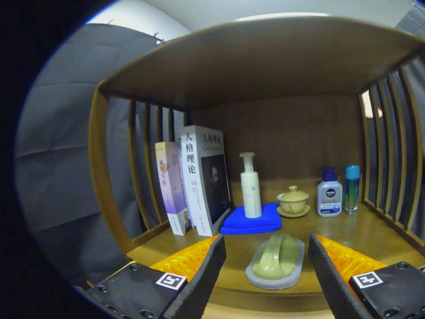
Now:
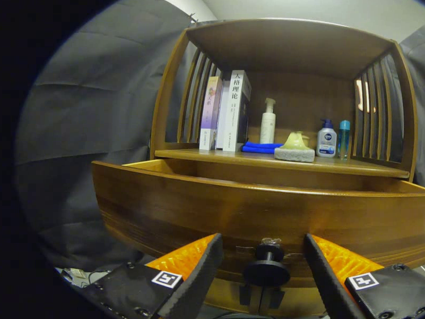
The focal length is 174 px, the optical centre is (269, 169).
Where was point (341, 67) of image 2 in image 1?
[339, 84]
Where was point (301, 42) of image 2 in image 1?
[268, 60]
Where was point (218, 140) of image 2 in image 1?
[193, 218]
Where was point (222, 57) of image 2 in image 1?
[175, 97]
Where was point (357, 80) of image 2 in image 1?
[364, 95]
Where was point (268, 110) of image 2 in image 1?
[247, 168]
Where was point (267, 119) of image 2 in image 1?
[247, 183]
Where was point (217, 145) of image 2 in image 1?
[194, 223]
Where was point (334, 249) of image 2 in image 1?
on the gripper
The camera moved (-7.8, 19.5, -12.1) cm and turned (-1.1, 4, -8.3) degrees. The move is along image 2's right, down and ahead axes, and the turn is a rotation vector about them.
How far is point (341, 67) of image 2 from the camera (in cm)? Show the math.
Same point in image 1: (339, 84)
Lens distortion: too large to triangulate
Depth by eye ≈ 47.9 cm
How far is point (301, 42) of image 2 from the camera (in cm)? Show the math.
Same point in image 1: (268, 60)
Lens distortion: too large to triangulate
Depth by eye ≈ 35.6 cm
